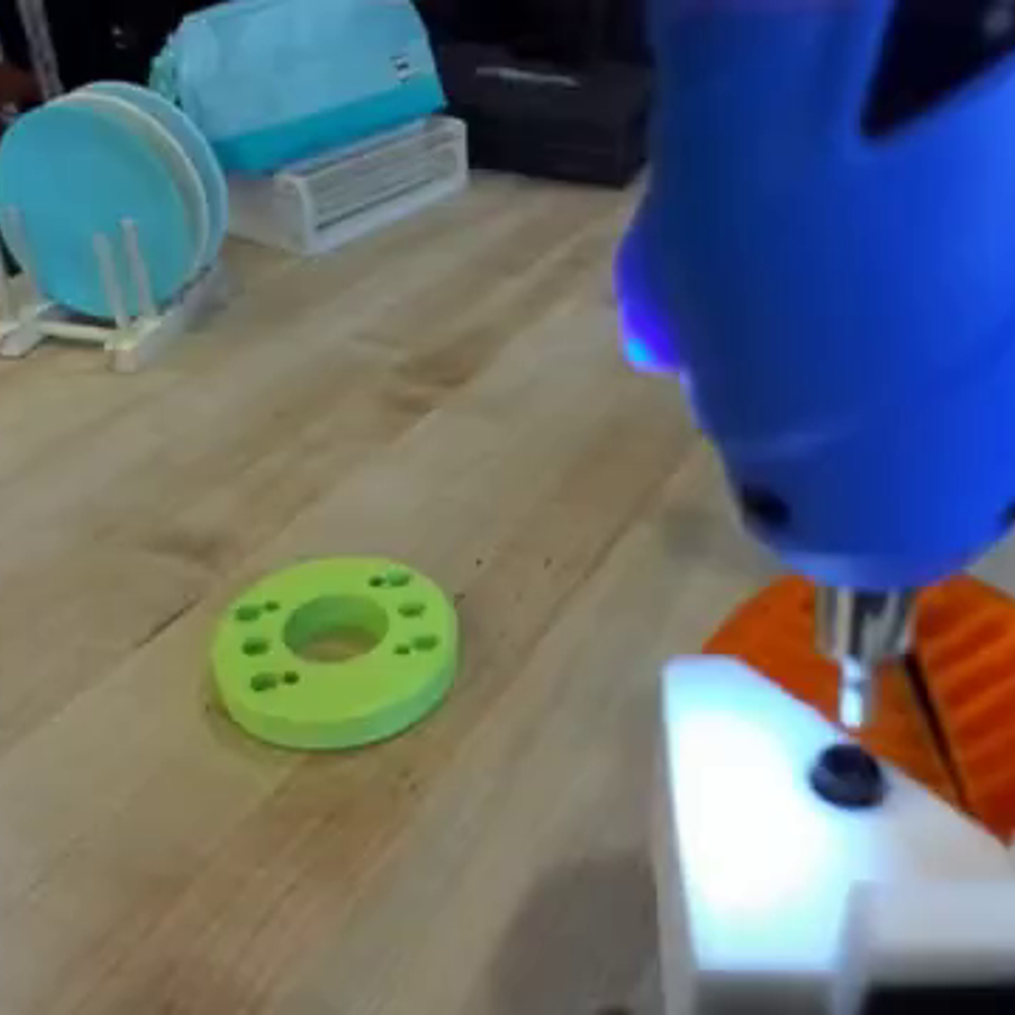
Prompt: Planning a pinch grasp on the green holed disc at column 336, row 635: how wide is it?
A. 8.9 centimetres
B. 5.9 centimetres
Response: A

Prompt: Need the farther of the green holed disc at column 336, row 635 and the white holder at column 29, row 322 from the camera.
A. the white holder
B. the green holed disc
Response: A

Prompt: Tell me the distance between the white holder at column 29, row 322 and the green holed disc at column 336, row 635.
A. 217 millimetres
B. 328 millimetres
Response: B

